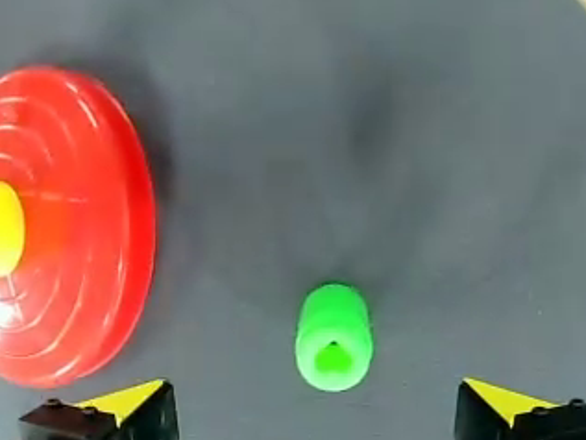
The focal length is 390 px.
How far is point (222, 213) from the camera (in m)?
0.170
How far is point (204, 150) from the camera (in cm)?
16.7
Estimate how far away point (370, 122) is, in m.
0.166
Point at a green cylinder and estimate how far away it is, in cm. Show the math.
Position in the image: (333, 346)
Endpoints: (296, 337), (370, 337)
Span in the image = 370 - 296 = 74 px
True span ~ 2.3 cm
Depth = focal length * true span / span in the image = 390 * 2.3 / 74 = 12.1 cm
